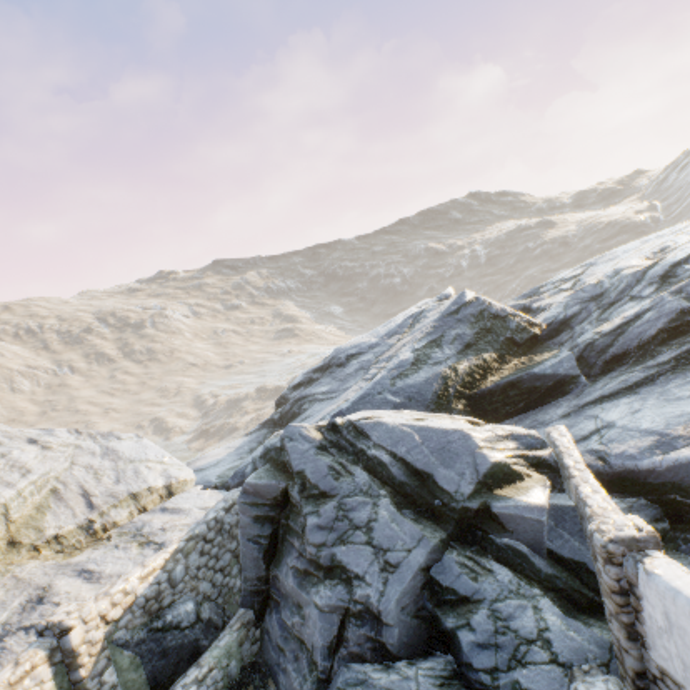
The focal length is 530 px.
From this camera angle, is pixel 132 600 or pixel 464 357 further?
pixel 464 357

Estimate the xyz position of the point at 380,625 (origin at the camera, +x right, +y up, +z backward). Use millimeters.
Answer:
(601, -4667, -8714)

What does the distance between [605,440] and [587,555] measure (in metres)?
3.58

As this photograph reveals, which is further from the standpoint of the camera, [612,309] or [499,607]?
[612,309]

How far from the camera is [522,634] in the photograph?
828cm

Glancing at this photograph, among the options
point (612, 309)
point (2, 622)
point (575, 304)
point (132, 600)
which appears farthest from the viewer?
point (575, 304)

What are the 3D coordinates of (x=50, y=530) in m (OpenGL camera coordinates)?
(-8.10, -5.17, -14.74)

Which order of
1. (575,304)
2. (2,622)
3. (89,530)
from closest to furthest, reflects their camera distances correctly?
(2,622), (89,530), (575,304)

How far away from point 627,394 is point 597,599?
655 centimetres

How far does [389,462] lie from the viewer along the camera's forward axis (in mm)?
10843

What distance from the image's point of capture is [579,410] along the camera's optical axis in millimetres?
14112

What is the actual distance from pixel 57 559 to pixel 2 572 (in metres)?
1.18

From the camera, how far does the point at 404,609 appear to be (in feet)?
28.7

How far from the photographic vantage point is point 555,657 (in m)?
7.93

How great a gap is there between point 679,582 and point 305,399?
1511 centimetres

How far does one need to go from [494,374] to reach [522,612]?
902 cm

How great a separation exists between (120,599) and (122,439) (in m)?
11.4

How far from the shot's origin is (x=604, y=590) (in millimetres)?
7149

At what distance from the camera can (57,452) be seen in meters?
18.8

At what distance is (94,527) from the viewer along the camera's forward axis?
595 inches

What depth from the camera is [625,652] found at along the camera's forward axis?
6881 mm

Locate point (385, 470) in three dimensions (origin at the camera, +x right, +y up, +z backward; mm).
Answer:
(844, -2596, -10817)

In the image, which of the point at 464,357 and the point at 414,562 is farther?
the point at 464,357
